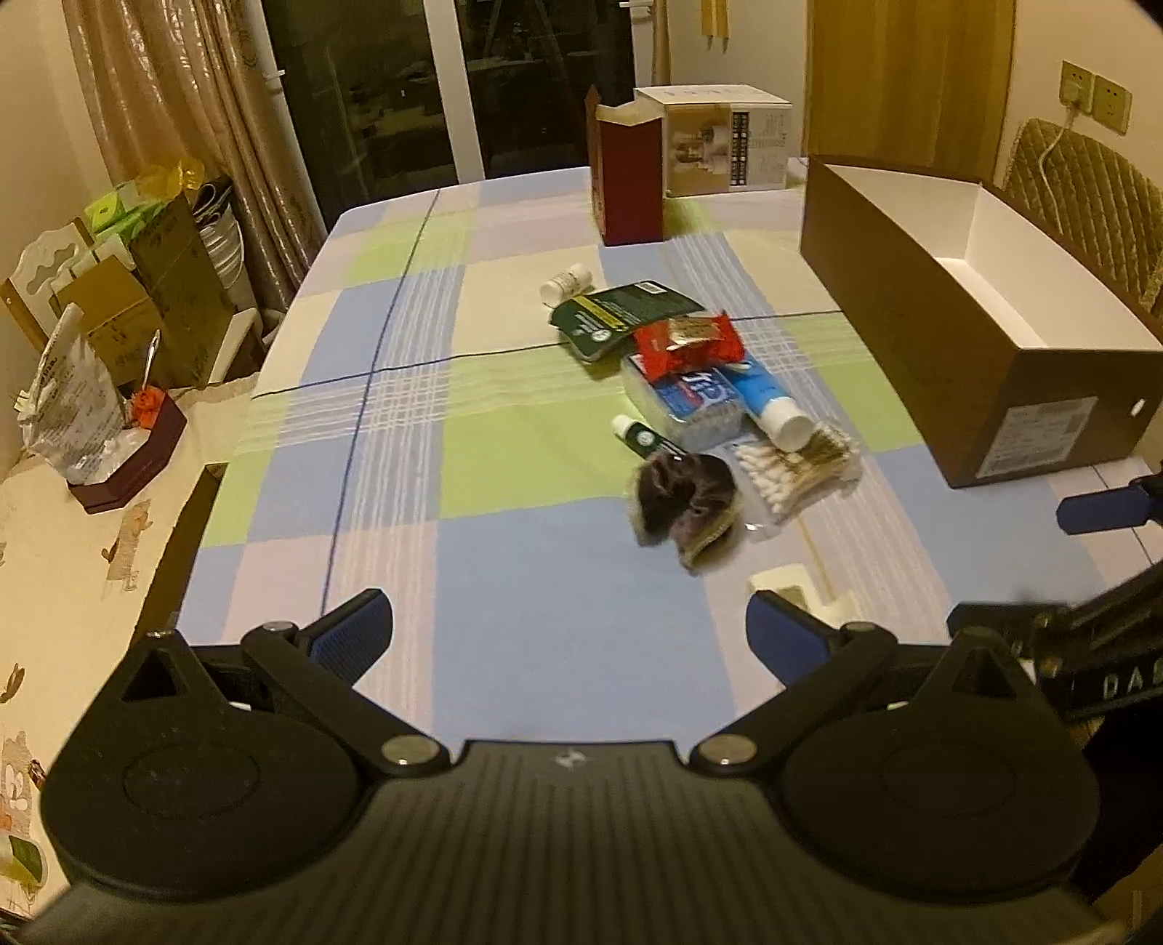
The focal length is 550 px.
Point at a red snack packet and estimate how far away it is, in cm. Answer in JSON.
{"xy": [672, 346], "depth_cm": 34.6}
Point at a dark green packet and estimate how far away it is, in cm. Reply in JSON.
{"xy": [595, 323], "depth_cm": 41.7}
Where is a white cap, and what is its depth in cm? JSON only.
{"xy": [789, 428], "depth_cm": 31.2}
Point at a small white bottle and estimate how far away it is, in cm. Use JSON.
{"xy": [575, 280], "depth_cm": 47.7}
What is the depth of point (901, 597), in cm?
26.2
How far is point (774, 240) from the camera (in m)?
0.549
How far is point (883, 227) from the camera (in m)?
0.340
